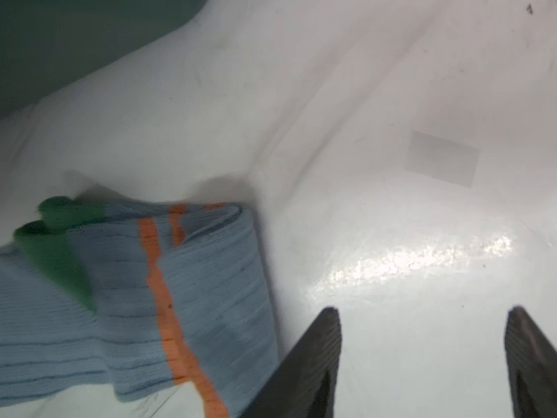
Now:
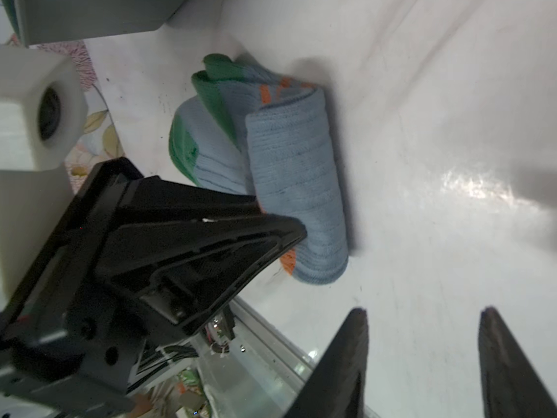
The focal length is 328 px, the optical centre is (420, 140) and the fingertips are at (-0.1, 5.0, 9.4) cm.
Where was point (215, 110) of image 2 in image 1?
[54, 267]
